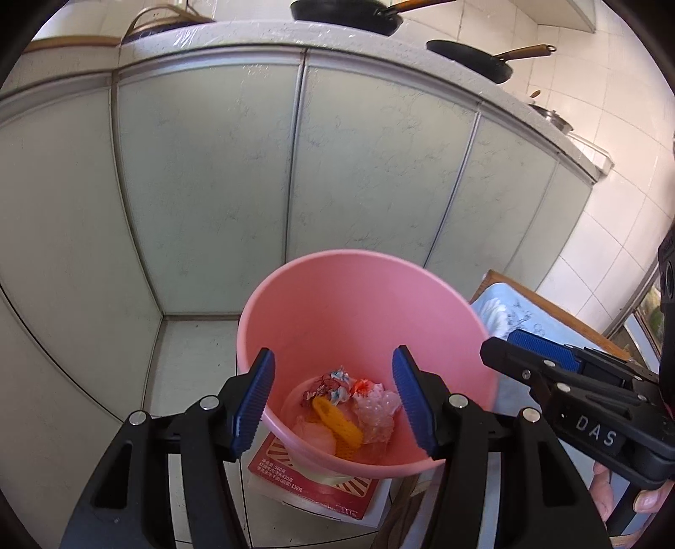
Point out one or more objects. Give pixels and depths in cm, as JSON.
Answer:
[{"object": "pink bucket", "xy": [362, 295], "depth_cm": 30.9}]

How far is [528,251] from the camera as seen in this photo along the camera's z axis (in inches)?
31.38

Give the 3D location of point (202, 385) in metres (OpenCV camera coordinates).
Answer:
(-0.344, 0.254, 0.577)

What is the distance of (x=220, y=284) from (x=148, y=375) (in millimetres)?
333

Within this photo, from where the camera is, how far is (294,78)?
0.348 metres

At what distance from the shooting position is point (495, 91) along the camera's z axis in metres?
0.376

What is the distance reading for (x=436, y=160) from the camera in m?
0.510

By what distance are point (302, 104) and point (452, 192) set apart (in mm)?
411

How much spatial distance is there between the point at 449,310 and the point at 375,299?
8.9 centimetres

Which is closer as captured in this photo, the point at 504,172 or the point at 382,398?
the point at 382,398

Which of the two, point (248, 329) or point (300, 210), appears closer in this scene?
point (248, 329)

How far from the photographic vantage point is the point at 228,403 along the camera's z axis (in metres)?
0.077

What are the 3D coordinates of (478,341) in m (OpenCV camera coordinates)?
(0.137, 0.052, 0.219)

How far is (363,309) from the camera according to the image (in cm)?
32.0

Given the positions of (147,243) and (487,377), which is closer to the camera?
(487,377)

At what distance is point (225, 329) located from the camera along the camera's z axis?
2.350 ft

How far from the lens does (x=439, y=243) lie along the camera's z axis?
2.240 feet

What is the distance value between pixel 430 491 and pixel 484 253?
773 mm
